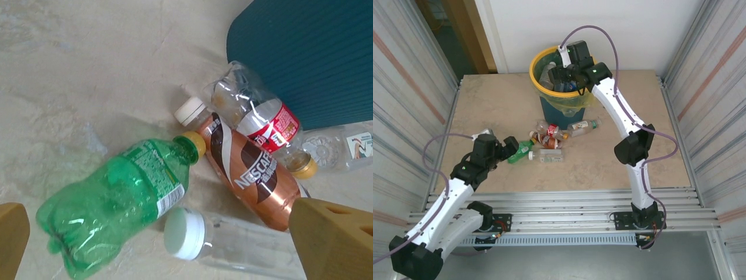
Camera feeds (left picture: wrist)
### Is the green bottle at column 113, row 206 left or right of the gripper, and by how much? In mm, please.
29 mm to the left

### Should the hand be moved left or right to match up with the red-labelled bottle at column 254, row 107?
right

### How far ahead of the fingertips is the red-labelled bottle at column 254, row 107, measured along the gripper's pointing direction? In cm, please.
19.1 cm

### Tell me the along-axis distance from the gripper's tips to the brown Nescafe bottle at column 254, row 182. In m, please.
0.130 m

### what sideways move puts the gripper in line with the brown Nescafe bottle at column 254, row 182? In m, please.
0.095 m to the right

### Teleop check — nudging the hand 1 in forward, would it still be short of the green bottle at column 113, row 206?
yes

